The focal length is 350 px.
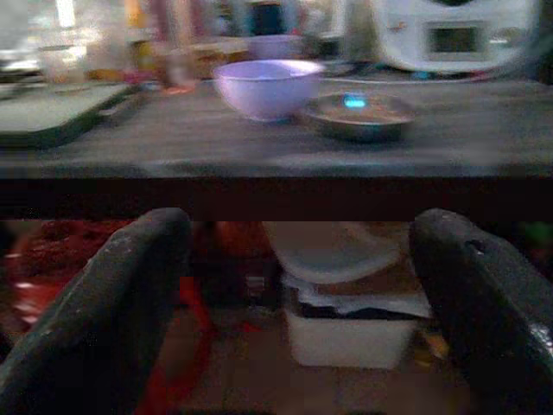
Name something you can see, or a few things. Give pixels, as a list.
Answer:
- white plastic box (351,332)

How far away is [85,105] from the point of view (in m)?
0.50

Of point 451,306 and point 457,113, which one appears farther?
point 457,113

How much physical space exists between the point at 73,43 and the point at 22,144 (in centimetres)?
31.5

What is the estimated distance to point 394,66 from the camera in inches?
27.27

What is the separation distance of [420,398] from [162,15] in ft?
3.19

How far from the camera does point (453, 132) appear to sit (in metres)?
0.41

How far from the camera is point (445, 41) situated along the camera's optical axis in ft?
2.13

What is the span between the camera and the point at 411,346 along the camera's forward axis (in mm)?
925

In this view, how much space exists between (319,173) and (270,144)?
0.250 ft

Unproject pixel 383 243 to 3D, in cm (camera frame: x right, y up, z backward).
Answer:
(25.8, -8.4, -86.8)

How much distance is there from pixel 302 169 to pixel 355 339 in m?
0.61

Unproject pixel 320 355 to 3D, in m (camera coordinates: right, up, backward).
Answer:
(0.104, -0.367, -0.882)

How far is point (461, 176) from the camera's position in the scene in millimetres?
343

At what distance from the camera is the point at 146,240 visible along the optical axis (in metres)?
0.07

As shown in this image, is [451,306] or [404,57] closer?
[451,306]

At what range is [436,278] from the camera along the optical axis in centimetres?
8.6

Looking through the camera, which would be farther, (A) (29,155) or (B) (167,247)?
(A) (29,155)
